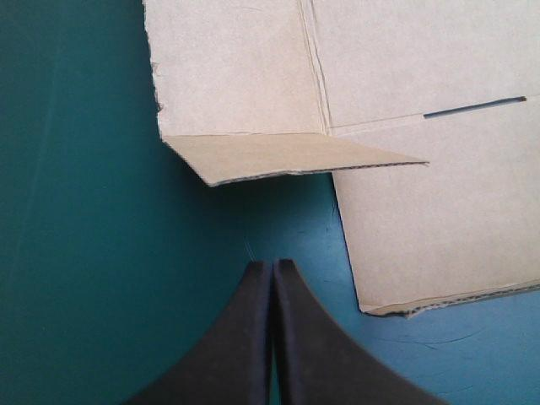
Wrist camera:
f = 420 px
(1) Which one is more distant from the lens: the point at x=62, y=345 or the point at x=277, y=13?
Solution: point at x=277, y=13
(2) What's the straight distance from the point at x=226, y=351 over to the point at x=62, y=345? Give it in centimeters. Roughly is fine.
Solution: 20
(3) What's the camera depth reading for the point at x=226, y=351? Give it in centimeters. Roughly is fine.
Solution: 7
(4) So how far away from us is the point at x=290, y=64 in this picture? Give it in centimeters. Roughly is fine.
Solution: 26
(5) Find the depth of the point at x=216, y=250. Give it in centimeters. Roughly is fine.
Solution: 24
(6) Compute the depth of the point at x=246, y=121 in camera coordinates. Give it in centimeters. Roughly is fine.
Solution: 25
(7) Report the depth value at the point at x=127, y=257. Give it in centimeters. Roughly is fine.
Solution: 24
